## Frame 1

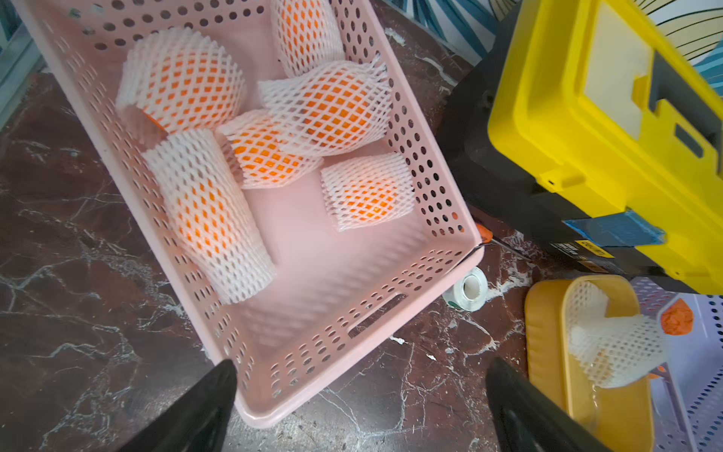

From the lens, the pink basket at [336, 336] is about 9.5 inches away.
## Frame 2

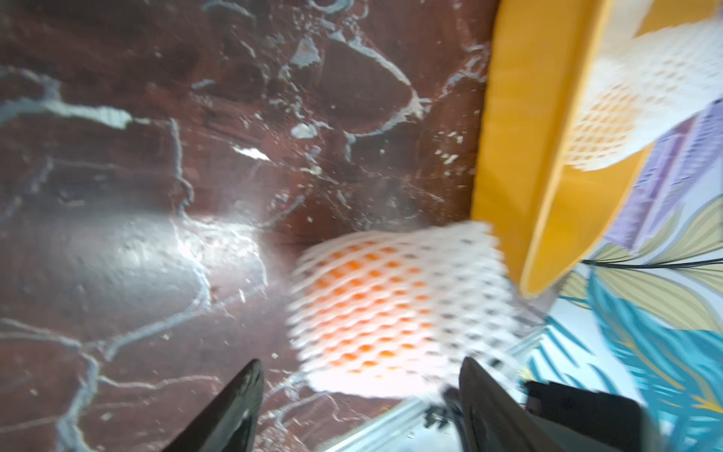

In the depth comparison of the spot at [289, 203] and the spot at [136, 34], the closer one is the spot at [136, 34].
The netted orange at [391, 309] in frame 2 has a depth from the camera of 4.5 inches.
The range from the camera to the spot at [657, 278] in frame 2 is 18.6 inches.
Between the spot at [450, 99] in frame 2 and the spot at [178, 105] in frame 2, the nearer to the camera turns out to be the spot at [178, 105] in frame 2.
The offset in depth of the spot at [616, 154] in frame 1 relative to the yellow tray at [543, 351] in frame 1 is -5.8 inches.
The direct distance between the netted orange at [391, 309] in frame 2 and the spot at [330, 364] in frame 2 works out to 1.5 inches.
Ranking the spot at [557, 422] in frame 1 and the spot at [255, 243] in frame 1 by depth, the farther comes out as the spot at [255, 243] in frame 1.
